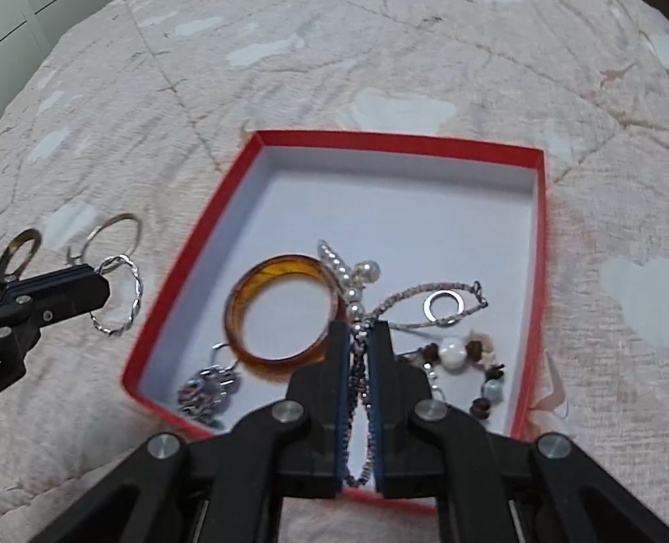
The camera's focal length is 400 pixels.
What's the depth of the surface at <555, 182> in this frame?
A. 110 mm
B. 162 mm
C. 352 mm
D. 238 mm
D
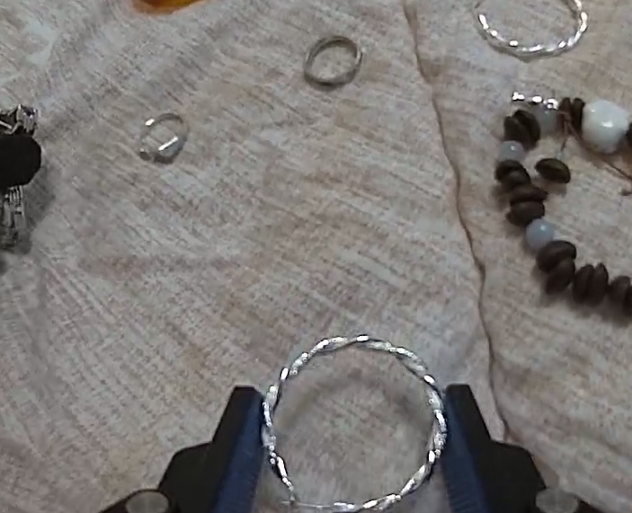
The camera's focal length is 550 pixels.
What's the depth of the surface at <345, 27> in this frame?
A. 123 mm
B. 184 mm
B
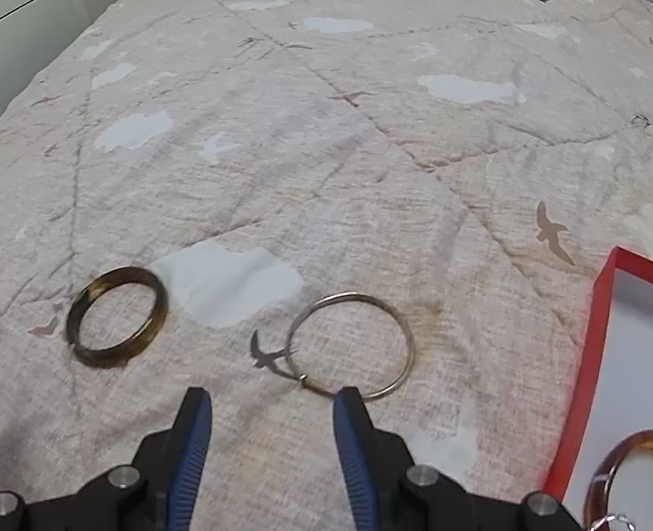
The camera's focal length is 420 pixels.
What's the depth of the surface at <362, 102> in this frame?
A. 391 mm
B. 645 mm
A
